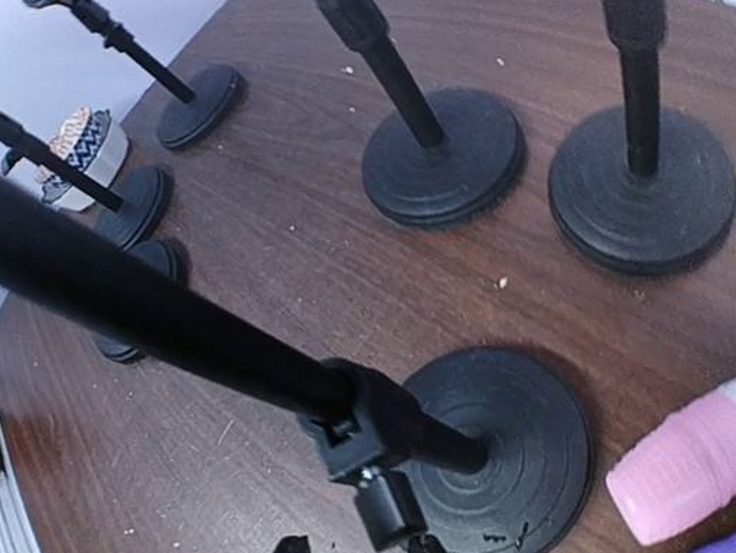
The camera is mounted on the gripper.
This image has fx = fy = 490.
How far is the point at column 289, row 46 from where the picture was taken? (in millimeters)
474
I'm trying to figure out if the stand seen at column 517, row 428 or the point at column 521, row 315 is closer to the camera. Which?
stand seen at column 517, row 428
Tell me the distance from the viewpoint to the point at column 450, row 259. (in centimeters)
28.0
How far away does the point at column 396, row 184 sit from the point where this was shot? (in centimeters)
29.9
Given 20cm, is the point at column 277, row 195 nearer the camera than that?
No.
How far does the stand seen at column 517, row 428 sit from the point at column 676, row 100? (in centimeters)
22.5
